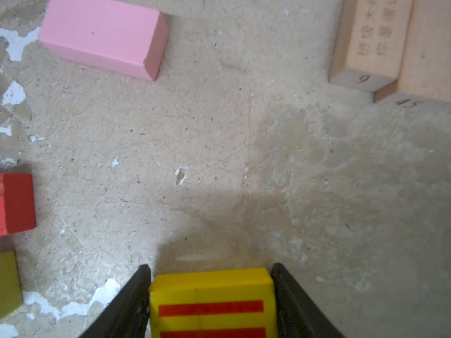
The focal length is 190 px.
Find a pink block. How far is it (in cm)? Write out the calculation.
Position in the image: (109, 34)
Edges: (44, 17), (164, 47)
Size in the image = √((164 − 44)² + (47 − 17)²) = 124 px
Actual size ≈ 6.3 cm
Distance from the camera = focal length × actual size / size in the image = 190 × 6.3 / 124 = 9.7 cm
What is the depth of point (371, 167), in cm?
9.9
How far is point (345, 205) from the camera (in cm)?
9.8
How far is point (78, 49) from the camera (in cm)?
9.7
